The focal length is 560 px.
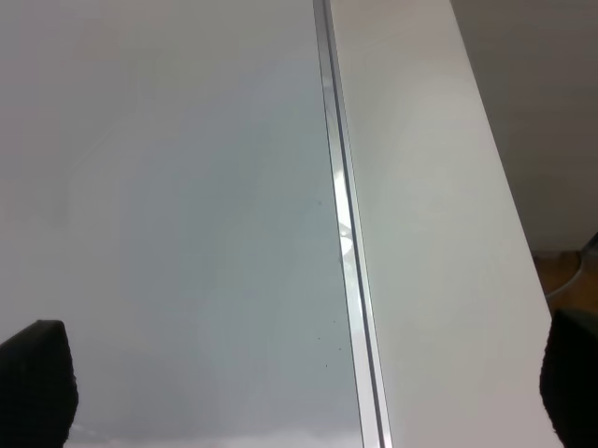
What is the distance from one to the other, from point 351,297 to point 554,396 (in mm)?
269

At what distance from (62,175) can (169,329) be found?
161mm

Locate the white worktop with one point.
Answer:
(439, 234)

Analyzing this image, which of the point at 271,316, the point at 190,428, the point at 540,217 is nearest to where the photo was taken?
the point at 190,428

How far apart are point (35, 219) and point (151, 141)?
109 millimetres

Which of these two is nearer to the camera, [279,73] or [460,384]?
[460,384]

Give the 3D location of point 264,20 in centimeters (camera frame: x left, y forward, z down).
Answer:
(3.3, 57.6, -21.1)

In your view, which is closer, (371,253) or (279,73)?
(371,253)

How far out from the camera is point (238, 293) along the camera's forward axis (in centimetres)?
37.9

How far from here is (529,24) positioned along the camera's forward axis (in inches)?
33.16

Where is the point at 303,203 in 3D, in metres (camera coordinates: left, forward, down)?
(-0.005, 0.432, -0.019)

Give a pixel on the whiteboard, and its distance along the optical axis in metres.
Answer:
(169, 187), 0.433 metres

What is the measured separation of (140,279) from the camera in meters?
0.382

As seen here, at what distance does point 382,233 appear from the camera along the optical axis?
42.0 centimetres

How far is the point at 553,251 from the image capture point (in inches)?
54.79

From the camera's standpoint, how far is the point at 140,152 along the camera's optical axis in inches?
17.85

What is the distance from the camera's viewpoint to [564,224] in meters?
1.297

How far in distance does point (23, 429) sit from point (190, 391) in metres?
0.244

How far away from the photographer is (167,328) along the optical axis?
1.183 feet
